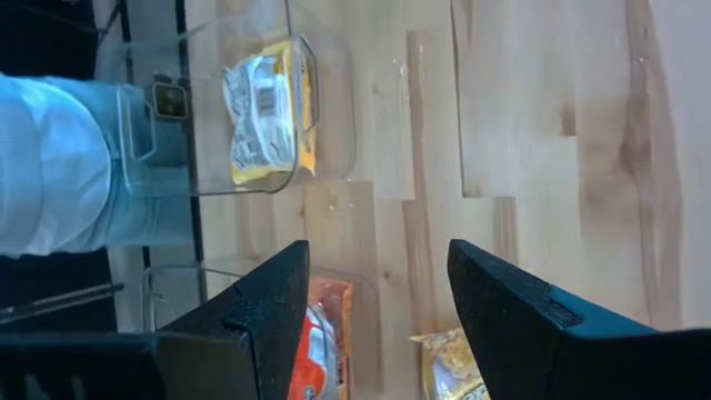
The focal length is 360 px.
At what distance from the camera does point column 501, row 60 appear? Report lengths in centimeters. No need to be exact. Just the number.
29
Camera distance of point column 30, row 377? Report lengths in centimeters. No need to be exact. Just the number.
3
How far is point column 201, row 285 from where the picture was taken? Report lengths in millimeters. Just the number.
516
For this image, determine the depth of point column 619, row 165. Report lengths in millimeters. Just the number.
257
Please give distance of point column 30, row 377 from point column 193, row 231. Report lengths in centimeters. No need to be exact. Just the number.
52
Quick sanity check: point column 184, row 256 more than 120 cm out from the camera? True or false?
False.
